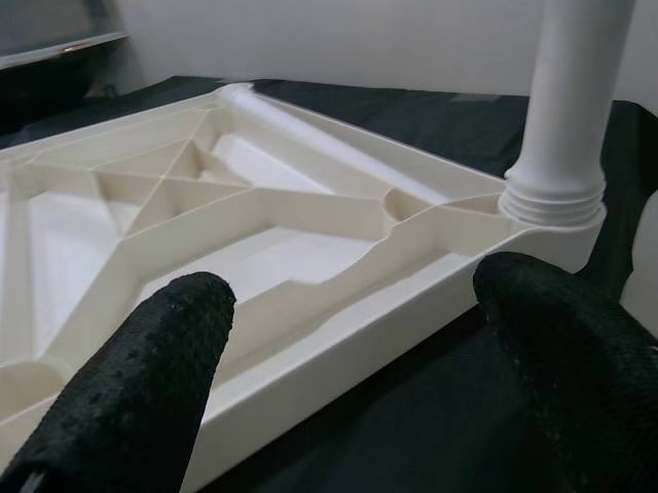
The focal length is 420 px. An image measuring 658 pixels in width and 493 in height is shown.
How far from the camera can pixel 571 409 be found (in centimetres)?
6.9

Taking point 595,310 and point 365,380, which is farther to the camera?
point 365,380

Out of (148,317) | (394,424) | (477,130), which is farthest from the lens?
(477,130)

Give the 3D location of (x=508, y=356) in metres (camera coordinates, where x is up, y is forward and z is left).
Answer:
(-0.024, 0.088, -0.037)

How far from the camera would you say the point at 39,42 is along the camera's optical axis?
0.874m

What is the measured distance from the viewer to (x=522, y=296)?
3.29 inches

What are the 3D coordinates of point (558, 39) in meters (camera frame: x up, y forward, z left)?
(0.097, 0.194, -0.106)

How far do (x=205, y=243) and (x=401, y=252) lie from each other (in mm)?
134

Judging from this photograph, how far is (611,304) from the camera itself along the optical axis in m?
0.071

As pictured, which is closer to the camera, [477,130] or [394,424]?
[394,424]

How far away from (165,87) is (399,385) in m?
0.880

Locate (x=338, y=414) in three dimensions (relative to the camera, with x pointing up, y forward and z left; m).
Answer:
(-0.076, 0.188, -0.003)

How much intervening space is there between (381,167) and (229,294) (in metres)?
0.220

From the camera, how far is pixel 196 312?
83 millimetres

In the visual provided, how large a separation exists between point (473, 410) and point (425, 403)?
0.82 inches

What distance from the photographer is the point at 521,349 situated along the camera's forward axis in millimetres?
83

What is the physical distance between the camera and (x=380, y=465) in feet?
0.549

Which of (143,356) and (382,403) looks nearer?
(143,356)

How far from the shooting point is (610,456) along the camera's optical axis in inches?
2.42

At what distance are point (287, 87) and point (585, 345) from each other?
82.6 cm

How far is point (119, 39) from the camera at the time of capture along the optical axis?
0.965 m

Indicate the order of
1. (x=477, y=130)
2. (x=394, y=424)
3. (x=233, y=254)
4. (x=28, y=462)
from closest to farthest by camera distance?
(x=28, y=462), (x=394, y=424), (x=233, y=254), (x=477, y=130)
